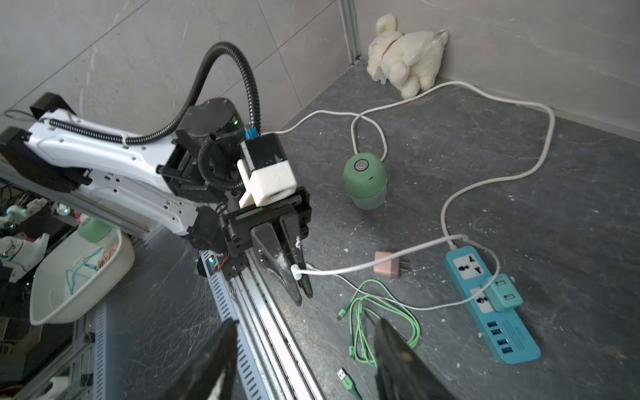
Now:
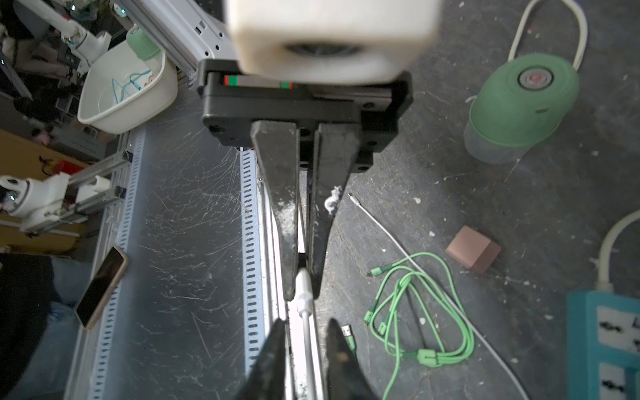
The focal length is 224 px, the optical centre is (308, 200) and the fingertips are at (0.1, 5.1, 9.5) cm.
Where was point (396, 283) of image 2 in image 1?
[357, 312]
